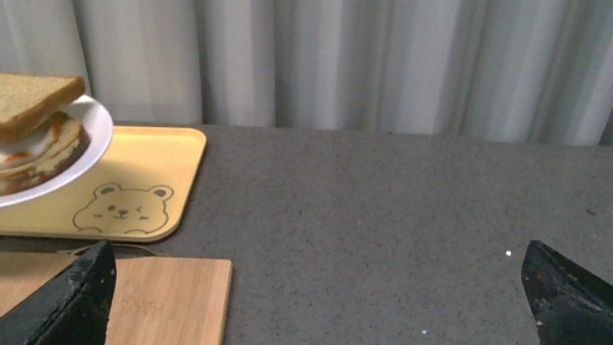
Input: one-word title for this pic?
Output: Toast
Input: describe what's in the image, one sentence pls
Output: A white dish holding toasted bread slices is at the left over a yellow tray with a bear face, with a wooden board below it on a dark speckled surface and a pale curtain behind.
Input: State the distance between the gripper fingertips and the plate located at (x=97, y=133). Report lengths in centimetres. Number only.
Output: 41.9
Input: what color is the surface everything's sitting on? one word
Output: Gray
